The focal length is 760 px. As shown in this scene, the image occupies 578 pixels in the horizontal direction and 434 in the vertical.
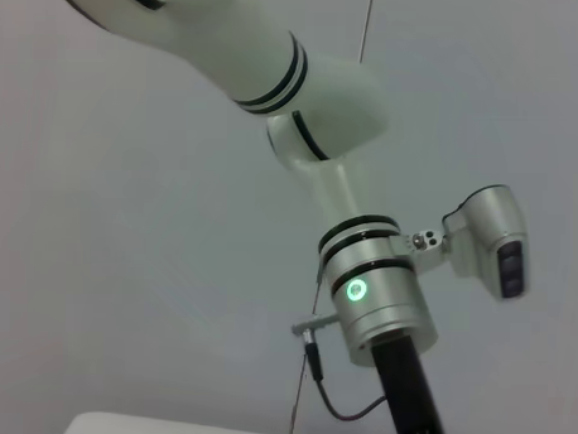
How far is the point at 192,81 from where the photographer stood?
2.411 ft

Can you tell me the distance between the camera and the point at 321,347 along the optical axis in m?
0.759

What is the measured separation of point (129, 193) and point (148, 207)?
0.073ft

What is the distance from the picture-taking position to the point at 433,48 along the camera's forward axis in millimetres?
734

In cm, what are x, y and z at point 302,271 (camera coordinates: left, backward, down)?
(-1.3, -75.2, 5.4)

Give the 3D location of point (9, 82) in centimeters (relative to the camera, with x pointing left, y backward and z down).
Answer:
(26.2, -73.6, -12.6)

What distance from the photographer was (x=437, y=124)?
2.430 ft

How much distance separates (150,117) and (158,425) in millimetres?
291

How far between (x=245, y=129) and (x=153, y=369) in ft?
0.830

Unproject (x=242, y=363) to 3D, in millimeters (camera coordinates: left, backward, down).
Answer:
(46, -759, 147)

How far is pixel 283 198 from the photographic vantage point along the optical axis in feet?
2.447

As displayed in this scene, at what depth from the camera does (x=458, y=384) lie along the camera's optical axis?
762 millimetres

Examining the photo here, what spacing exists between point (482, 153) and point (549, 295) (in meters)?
0.159

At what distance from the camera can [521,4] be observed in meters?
0.733

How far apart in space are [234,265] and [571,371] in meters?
0.354

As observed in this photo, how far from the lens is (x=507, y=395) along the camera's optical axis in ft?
2.501

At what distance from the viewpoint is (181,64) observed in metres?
0.734

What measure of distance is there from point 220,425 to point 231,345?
8.3 cm
